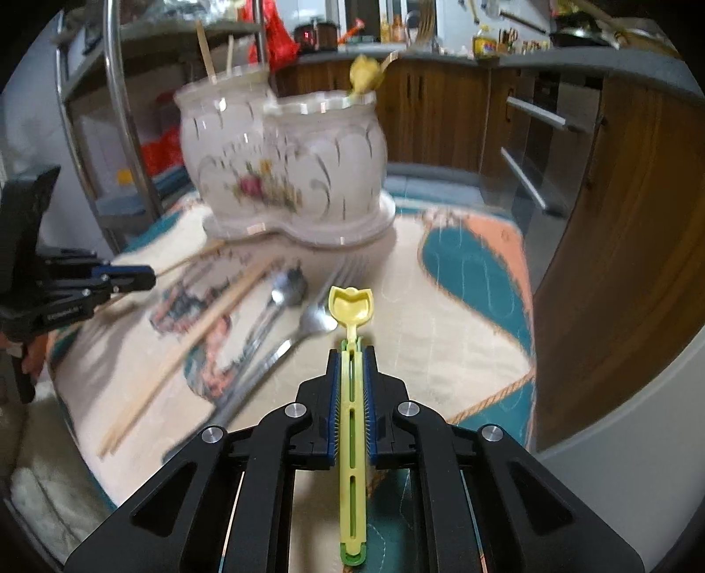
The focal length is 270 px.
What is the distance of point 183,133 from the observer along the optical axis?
6.11 inches

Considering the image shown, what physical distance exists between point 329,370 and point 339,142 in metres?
0.131

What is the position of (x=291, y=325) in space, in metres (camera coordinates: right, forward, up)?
(-0.039, 0.170, -0.022)

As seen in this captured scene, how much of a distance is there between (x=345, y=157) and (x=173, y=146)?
2.044 ft

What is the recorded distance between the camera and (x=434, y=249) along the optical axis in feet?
0.705

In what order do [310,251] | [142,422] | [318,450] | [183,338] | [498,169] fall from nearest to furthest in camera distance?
[318,450], [142,422], [183,338], [310,251], [498,169]

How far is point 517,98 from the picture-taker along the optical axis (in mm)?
653

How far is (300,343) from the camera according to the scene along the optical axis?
0.160m

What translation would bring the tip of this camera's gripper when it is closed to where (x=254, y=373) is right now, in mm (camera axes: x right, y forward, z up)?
(-58, 16, -11)

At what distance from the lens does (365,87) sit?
15.6cm

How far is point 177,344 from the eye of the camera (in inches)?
6.28

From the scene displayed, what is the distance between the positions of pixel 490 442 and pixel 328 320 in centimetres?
12.5

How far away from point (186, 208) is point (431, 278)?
319 millimetres

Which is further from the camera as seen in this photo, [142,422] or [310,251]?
[310,251]

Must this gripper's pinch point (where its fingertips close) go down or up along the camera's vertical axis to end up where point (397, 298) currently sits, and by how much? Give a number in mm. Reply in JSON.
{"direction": "up", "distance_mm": 32}

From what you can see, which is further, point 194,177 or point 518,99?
point 518,99

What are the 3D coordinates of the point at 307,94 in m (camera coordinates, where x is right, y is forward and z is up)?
(-0.265, 1.253, 1.141)

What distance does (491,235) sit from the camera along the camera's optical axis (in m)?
0.225

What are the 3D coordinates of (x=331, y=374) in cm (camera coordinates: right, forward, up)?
(-0.8, 9.9, -3.1)

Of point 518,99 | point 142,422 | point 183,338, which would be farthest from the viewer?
point 518,99

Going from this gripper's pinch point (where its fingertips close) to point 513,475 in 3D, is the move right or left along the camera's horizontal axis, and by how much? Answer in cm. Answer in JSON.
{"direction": "right", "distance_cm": 4.3}

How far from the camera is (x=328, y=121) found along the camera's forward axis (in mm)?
141

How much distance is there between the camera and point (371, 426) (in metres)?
0.075

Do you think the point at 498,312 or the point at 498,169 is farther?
the point at 498,169

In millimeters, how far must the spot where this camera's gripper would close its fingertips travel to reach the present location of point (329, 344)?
33

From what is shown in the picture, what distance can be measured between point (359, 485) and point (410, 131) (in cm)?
159.2

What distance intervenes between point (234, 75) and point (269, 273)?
6.19 inches
